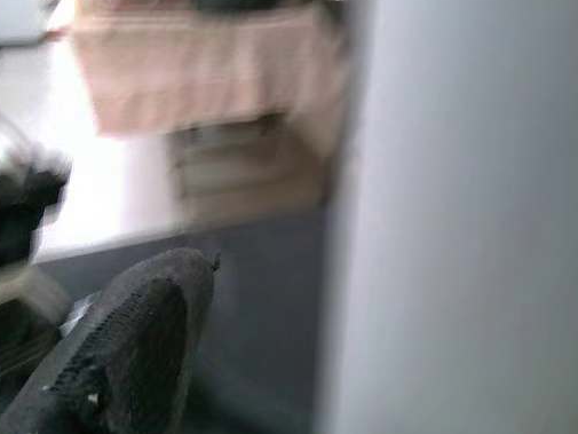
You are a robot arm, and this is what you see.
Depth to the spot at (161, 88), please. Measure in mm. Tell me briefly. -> The spot at (161, 88) sits about 1002 mm away.
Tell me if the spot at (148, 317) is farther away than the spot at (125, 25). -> no
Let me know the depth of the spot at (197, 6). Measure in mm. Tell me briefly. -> Around 930 mm.
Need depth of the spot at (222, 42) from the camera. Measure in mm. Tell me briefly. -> Its depth is about 978 mm.
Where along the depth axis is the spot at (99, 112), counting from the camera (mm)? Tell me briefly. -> Estimated at 999 mm.
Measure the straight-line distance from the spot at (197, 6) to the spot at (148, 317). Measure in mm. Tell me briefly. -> Close to 976 mm.
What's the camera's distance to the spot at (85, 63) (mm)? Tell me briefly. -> The depth is 939 mm.
